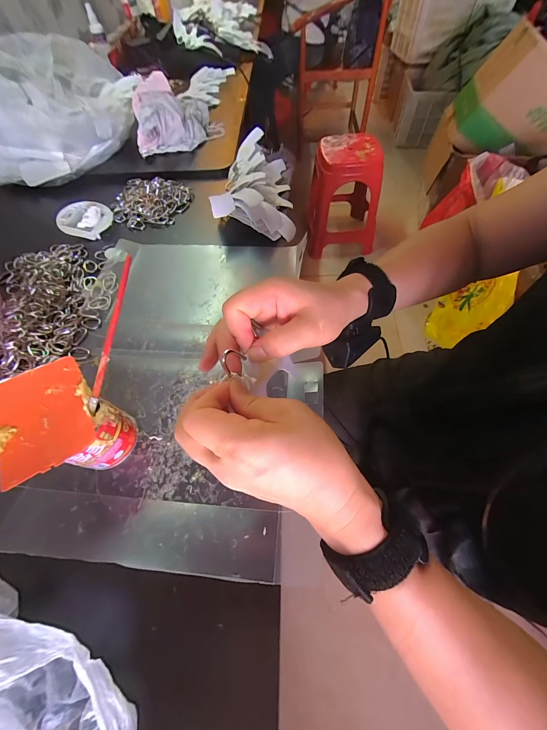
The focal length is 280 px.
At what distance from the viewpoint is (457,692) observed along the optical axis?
0.470ft

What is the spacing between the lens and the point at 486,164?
1090 mm

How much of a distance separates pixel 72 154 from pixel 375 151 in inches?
47.32

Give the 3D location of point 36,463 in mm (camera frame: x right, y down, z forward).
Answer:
(-199, 83, 235)

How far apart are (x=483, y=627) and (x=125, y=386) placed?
37.7cm

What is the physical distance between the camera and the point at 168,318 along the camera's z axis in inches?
15.67

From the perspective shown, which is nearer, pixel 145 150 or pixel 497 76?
pixel 145 150

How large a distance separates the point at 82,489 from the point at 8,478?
7.6 centimetres

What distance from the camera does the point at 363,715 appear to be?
0.671m

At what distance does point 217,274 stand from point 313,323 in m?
0.282

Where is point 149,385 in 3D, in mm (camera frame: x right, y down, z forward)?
(-153, 26, 344)

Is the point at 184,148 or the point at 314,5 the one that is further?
the point at 314,5

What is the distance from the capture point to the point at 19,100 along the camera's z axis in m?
0.475

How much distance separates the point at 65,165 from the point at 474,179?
4.193 ft

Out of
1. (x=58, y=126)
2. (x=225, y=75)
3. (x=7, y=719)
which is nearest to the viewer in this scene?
(x=7, y=719)

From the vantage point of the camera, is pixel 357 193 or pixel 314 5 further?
pixel 314 5

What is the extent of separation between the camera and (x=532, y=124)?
1.158m

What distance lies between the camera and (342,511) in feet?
0.518

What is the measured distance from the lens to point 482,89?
1.112 m

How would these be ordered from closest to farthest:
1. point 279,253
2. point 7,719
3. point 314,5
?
point 7,719 < point 279,253 < point 314,5

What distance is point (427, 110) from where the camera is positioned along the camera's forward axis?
2.011 m

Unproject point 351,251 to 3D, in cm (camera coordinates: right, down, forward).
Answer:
(43.8, -62.9, 152.8)

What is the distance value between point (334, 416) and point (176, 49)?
120.0 cm
